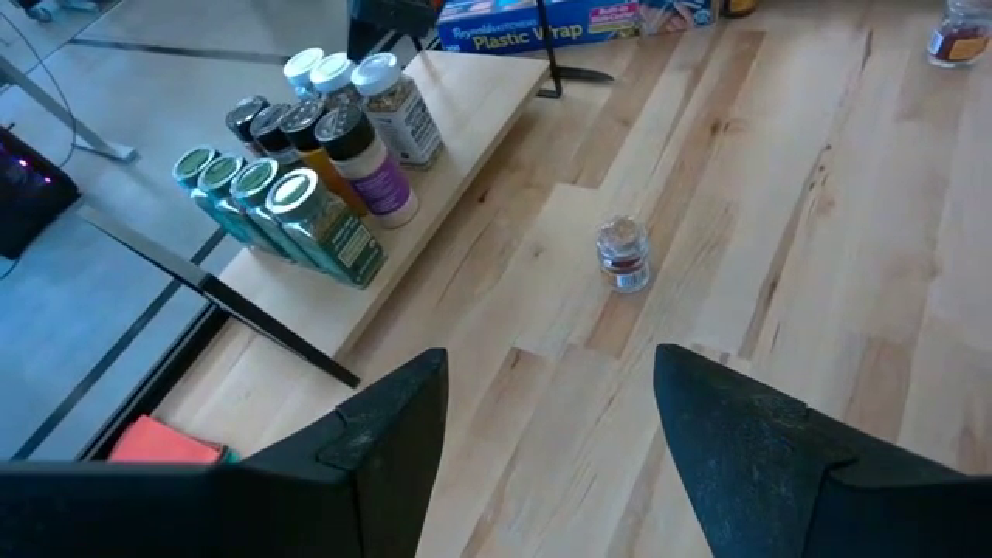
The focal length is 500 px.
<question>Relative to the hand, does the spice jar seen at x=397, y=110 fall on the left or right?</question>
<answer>left</answer>
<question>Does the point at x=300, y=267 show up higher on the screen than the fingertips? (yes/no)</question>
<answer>yes</answer>
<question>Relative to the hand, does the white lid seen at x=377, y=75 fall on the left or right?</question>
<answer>left</answer>
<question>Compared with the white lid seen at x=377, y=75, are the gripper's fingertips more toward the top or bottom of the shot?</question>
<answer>bottom</answer>
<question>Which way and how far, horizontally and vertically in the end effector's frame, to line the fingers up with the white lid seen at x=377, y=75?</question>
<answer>left 4.7 in and up 3.0 in</answer>
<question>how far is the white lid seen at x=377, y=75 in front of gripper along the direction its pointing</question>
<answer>14.8 in</answer>
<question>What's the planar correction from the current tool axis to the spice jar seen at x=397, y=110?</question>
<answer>left 4.1 in and up 1.9 in</answer>
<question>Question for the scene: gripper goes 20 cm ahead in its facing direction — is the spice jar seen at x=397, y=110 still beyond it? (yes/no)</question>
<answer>yes</answer>
